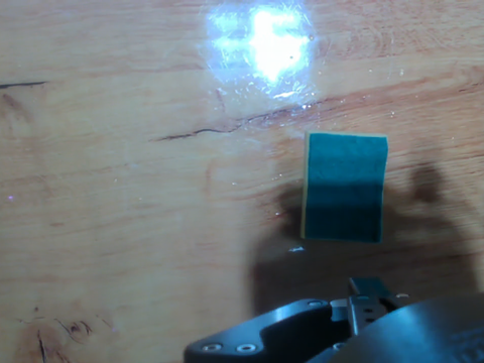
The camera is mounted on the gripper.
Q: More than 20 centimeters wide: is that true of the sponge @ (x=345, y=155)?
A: No
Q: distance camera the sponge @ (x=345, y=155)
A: About 41.4 centimeters.
